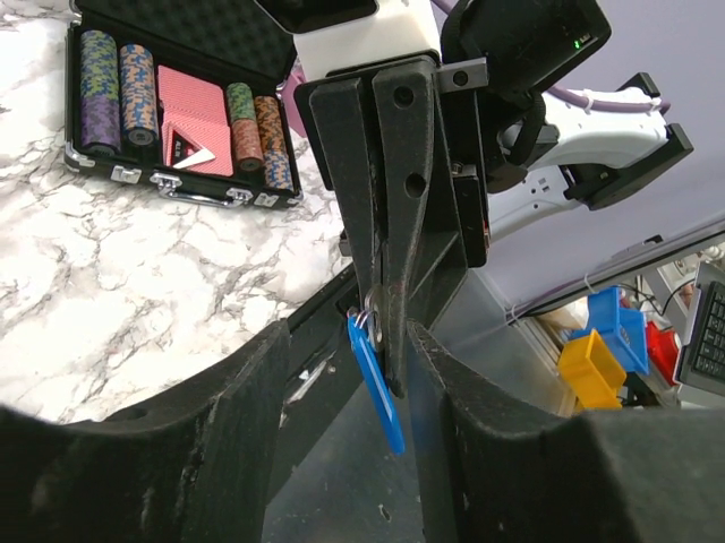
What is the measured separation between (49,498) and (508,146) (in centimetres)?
29.8

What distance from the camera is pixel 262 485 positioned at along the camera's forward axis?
11.4cm

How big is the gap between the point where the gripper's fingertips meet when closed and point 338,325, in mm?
514

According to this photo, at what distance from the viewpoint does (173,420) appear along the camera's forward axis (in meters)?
0.070

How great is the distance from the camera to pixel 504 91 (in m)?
0.238

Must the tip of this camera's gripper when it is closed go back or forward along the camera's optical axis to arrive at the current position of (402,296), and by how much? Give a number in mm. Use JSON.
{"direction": "forward", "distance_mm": 23}

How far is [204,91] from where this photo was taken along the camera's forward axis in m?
0.641

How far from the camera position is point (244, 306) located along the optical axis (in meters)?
0.573

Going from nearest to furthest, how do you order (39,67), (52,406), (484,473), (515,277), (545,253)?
(484,473) < (52,406) < (39,67) < (545,253) < (515,277)

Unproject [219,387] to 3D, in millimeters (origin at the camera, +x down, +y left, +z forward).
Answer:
(23, 30, 90)

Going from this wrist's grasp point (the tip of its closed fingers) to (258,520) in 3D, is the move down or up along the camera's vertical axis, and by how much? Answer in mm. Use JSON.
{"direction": "down", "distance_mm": 43}

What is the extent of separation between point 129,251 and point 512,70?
0.455m

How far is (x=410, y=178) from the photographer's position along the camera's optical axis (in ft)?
0.571

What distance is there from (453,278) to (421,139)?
0.238ft

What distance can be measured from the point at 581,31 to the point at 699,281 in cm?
53.8

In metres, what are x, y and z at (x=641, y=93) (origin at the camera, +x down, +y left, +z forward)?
(-0.176, -0.264, 0.419)

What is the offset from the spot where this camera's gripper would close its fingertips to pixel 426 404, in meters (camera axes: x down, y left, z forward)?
(0.011, -0.021, -0.044)

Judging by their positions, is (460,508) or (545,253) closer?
(460,508)

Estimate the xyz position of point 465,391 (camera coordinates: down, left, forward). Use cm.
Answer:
(2.3, -2.0, 8.9)

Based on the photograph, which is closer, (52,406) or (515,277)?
(52,406)

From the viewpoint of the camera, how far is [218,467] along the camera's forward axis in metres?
0.080

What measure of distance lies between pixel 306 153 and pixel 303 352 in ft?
1.169

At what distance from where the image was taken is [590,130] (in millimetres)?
368

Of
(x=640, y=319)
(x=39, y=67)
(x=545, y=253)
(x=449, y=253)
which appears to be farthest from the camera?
(x=640, y=319)

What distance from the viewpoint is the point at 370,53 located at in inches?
7.05

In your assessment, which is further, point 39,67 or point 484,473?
point 39,67

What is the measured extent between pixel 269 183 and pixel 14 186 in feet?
0.963
